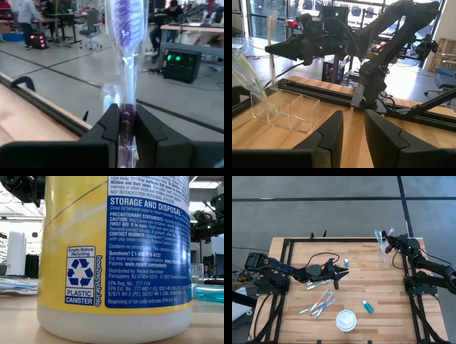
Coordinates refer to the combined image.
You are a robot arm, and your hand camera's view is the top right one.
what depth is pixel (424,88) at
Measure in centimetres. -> ~331 centimeters
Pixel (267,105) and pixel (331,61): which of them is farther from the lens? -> pixel (331,61)
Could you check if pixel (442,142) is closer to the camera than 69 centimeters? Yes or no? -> yes
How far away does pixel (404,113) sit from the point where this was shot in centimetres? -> ~54 centimeters
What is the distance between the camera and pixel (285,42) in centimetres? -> ~39 centimeters
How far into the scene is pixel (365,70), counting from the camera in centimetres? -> ~53 centimeters
